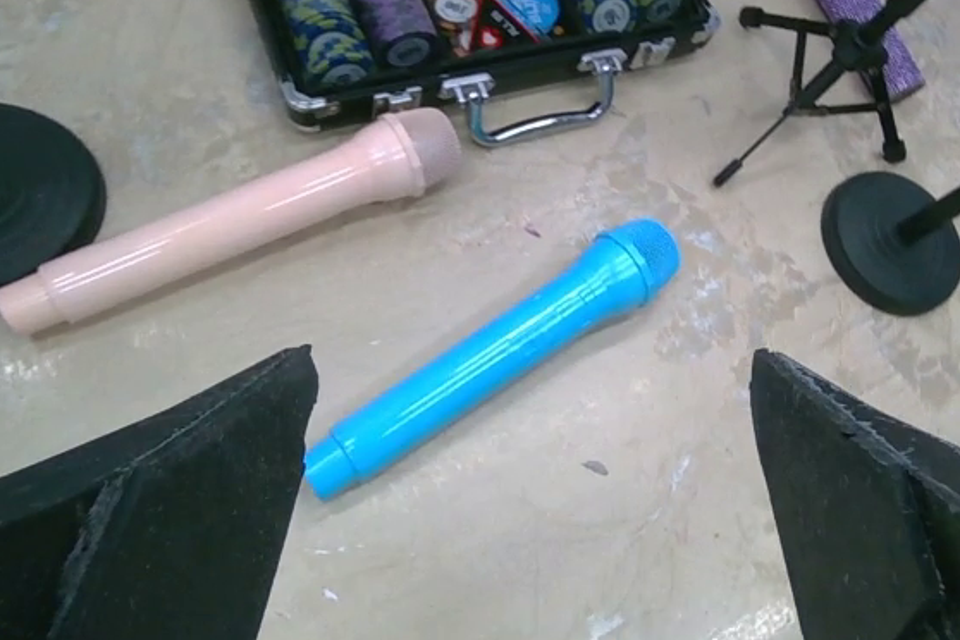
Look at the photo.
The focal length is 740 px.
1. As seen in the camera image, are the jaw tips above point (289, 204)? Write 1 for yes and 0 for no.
0
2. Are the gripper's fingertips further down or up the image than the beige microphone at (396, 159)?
down
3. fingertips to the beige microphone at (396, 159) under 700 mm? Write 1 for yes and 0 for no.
1
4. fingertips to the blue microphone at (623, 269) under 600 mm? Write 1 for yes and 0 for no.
1
